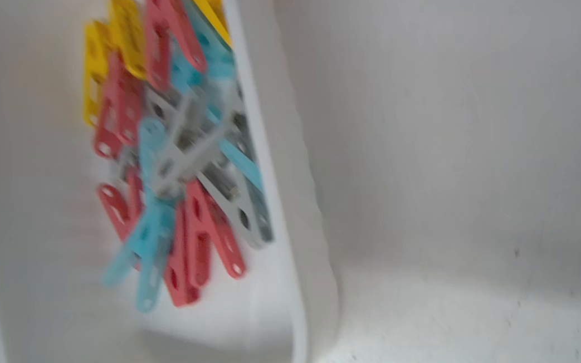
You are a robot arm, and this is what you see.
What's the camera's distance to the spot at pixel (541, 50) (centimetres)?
15.8 cm.
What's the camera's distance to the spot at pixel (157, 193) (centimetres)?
20.7 cm.
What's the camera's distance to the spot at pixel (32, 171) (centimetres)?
21.2 cm.
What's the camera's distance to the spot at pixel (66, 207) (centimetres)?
21.8 cm.
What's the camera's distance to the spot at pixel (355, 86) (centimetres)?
18.9 cm.
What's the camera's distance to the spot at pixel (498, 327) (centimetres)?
15.3 cm.
